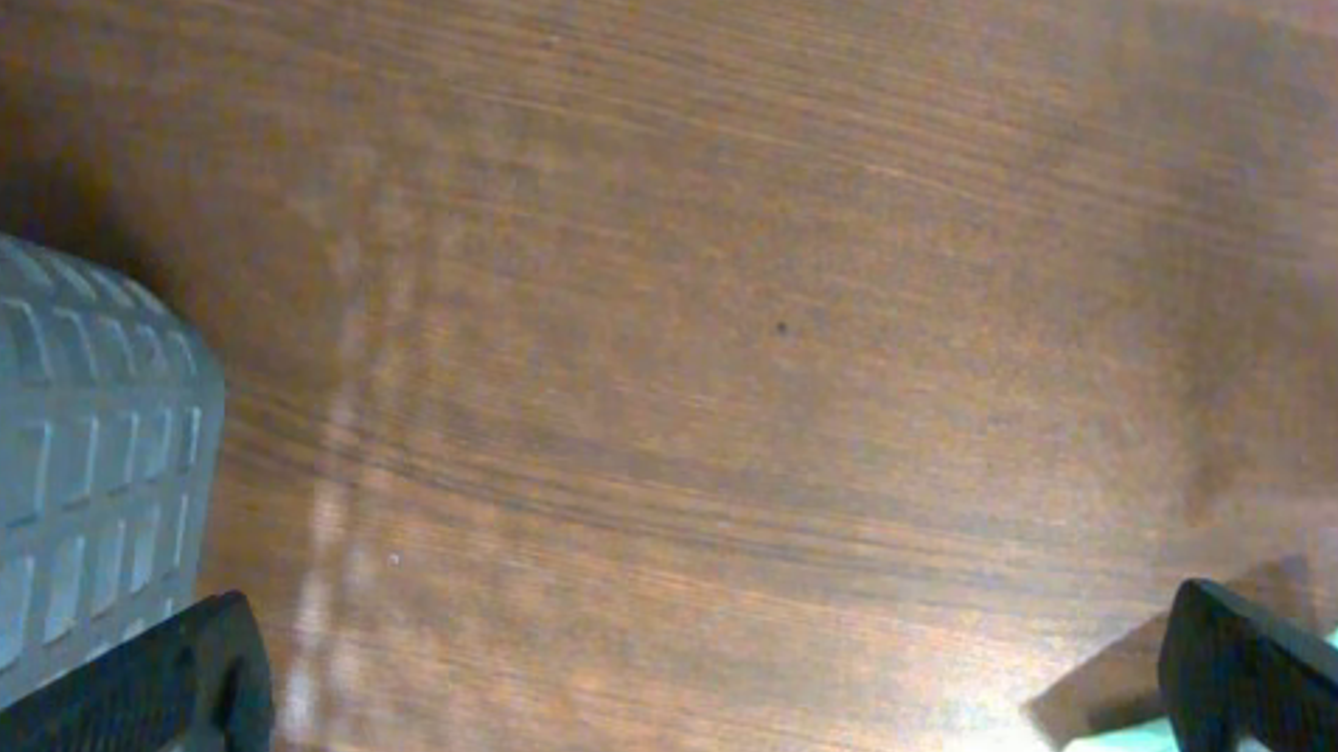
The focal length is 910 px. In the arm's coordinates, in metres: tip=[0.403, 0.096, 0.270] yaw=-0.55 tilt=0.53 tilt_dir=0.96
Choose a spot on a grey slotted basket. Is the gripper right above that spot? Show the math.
Grey slotted basket: pixel (23, 394)
Going straight down, the gripper lands at: (693, 448)
Offset right in the picture ≈ -0.169 m
Offset up in the picture ≈ 0.023 m
Picture right, in the arm's axes = (cos(yaw), sin(yaw)) = (cos(-0.55), sin(-0.55)) = (0.853, -0.523)
Picture up, in the arm's axes = (-sin(yaw), cos(yaw)) = (0.523, 0.853)
Move = offset right · picture right + offset up · picture up = -0.169 · (0.853, -0.523) + 0.023 · (0.523, 0.853) = (-0.132, 0.108) m
New position = tip + move = (0.403, 0.096) + (-0.132, 0.108) = (0.271, 0.204) m
Length of the move = √((-0.132)² + 0.108²) = 0.171 m
Lined up (within 0.02 m)? 0.171 ≥ 0.02, so no
